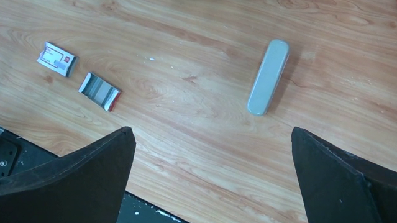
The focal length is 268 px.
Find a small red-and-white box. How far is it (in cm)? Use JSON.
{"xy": [56, 58], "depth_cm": 45.7}
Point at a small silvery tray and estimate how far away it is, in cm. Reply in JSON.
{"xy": [100, 91], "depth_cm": 44.3}
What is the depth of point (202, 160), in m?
0.40
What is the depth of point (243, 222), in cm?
38.3
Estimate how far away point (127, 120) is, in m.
0.43
